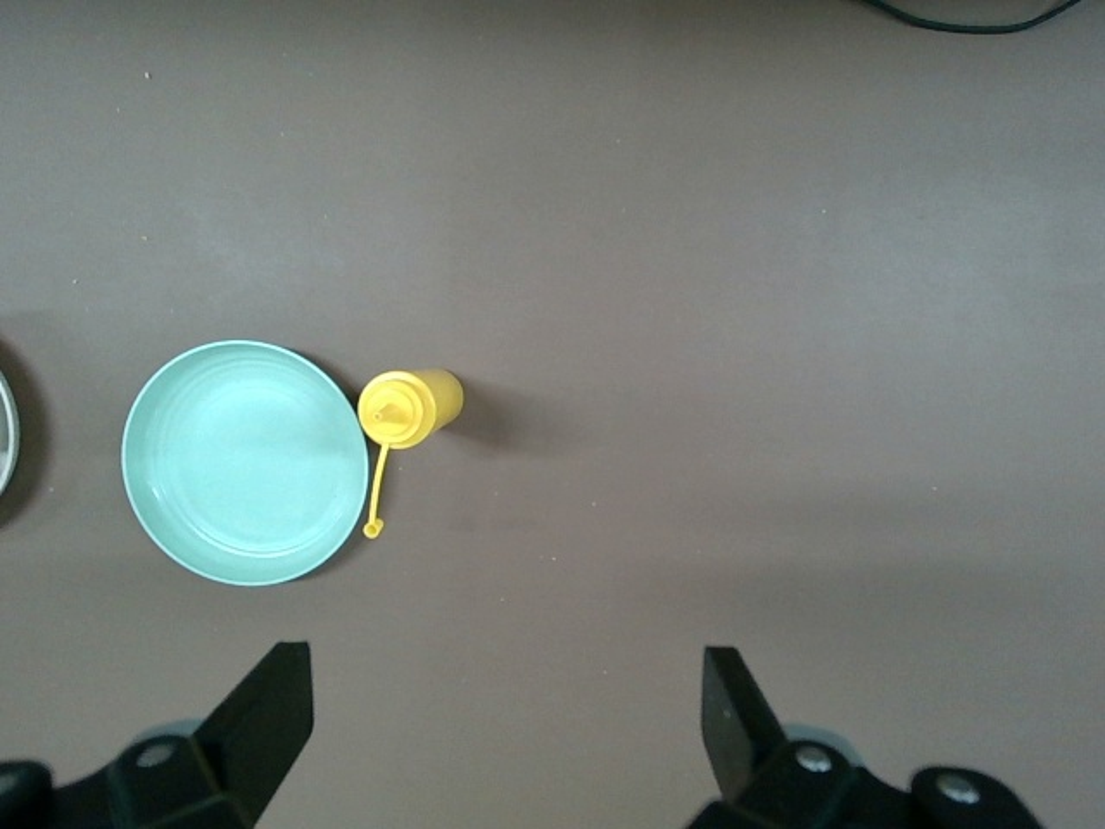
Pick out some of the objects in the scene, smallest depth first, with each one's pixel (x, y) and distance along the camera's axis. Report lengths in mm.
- yellow squeeze bottle: [397, 410]; 394 mm
- turquoise plate: [244, 461]; 550 mm

